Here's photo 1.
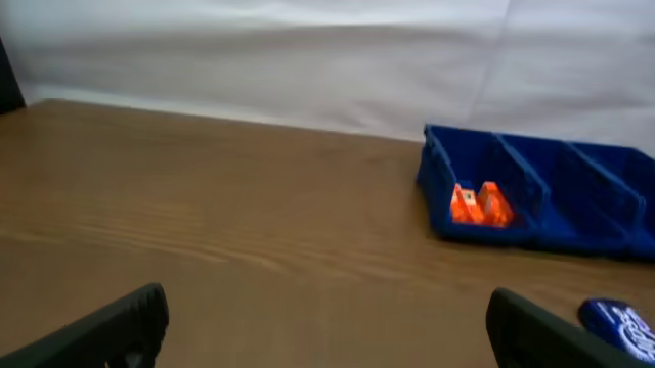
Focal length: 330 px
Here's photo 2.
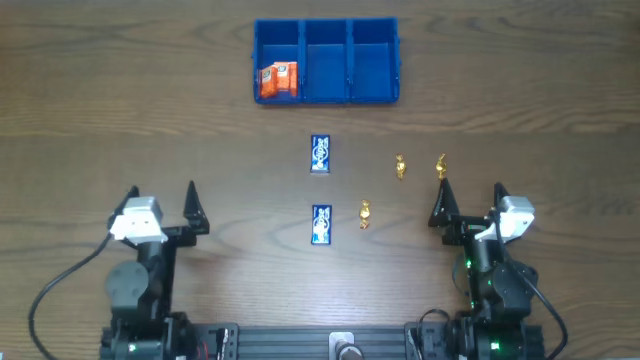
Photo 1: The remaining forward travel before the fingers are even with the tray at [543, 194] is 241 mm.
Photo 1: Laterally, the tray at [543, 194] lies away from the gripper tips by 213 mm right.
